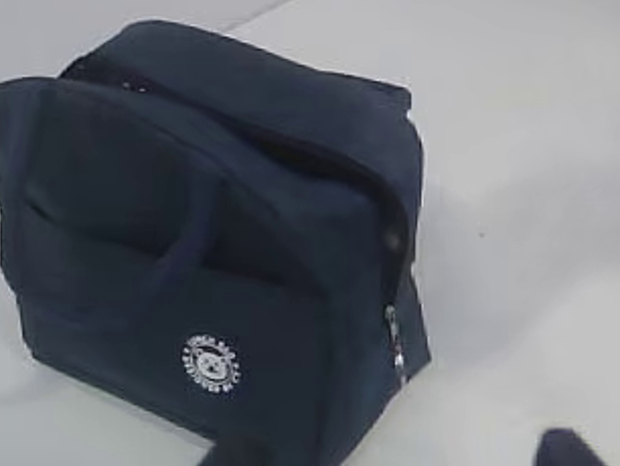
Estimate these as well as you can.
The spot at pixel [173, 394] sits 533 mm from the camera.
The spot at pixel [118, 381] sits 564 mm from the camera.
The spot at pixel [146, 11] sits 825 mm from the camera.
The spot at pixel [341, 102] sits 492 mm from the camera.
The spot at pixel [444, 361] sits 600 mm from the camera.
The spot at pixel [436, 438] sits 558 mm from the camera.
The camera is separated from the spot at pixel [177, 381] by 525 mm.
